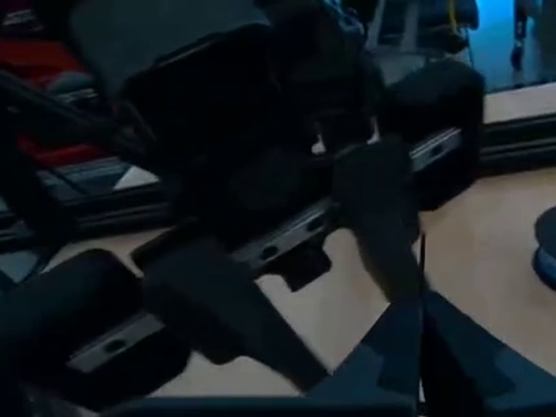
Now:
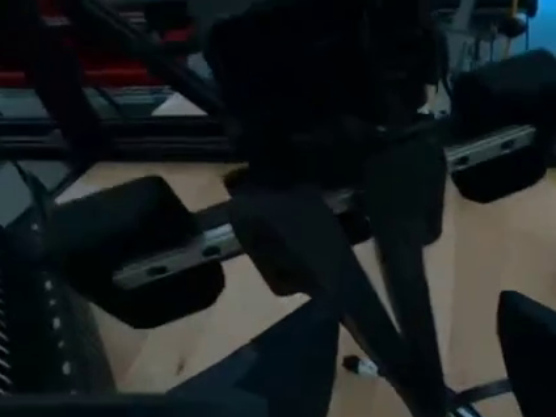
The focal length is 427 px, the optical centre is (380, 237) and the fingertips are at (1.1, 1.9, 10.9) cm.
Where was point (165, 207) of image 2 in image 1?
[111, 278]
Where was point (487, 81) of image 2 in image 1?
[402, 96]
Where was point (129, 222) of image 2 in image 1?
[72, 299]
